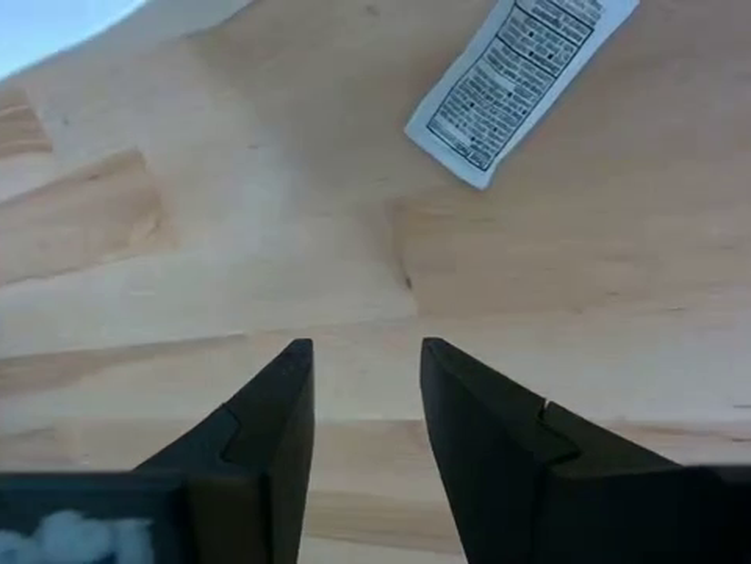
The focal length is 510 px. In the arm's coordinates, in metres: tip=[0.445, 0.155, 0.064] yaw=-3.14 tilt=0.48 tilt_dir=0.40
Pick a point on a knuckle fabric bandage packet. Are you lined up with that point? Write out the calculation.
Knuckle fabric bandage packet: at (540, 38)
Where the gripper would land: (460, 237)
Error right in the image: about 0.013 m
Error up in the image: about 0.059 m
Image right, in the arm's axes = (cos(yaw), sin(yaw)) = (cos(-3.14), sin(-3.14)) = (-1.000, -0.002)
Image up, in the arm's axes = (-sin(yaw), cos(yaw)) = (0.002, -1.000)
Move = error right * image right + error up * image up = 0.013 * (-1.000, -0.002) + 0.059 * (0.002, -1.000) = (-0.013, -0.059) m
New position = tip + move = (0.445, 0.155) + (-0.013, -0.059) = (0.432, 0.096) m
Length of the move = sqrt((-0.013)^2 + (-0.059)^2) = 0.060 m
Lined up (within 0.02 m)? 0.060 >= 0.02, so no
